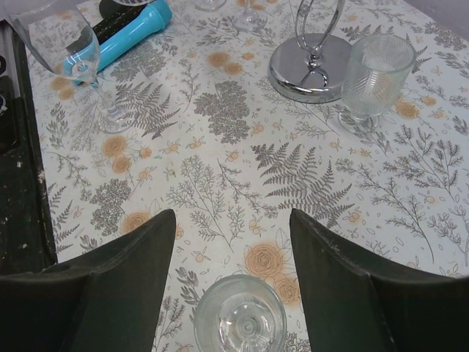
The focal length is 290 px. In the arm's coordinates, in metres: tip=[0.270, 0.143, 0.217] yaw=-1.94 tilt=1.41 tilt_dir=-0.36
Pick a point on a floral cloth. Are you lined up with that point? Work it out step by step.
Floral cloth: pixel (229, 153)
Going straight down, the gripper lands at: (253, 289)
Error right in the picture ≈ -0.029 m
Error up in the picture ≈ 0.185 m
Picture right, in the arm's axes = (cos(yaw), sin(yaw)) = (cos(-1.94), sin(-1.94)) = (-0.361, -0.933)
Picture up, in the arm's axes = (-sin(yaw), cos(yaw)) = (0.933, -0.361)
Move = error right · picture right + error up · picture up = -0.029 · (-0.361, -0.933) + 0.185 · (0.933, -0.361) = (0.183, -0.040) m
New position = tip + move = (0.270, 0.143) + (0.183, -0.040) = (0.453, 0.103) m
Distance to move = √(0.183² + (-0.040)²) = 0.187 m
Lined up (within 0.02 m)? 0.187 ≥ 0.02, so no
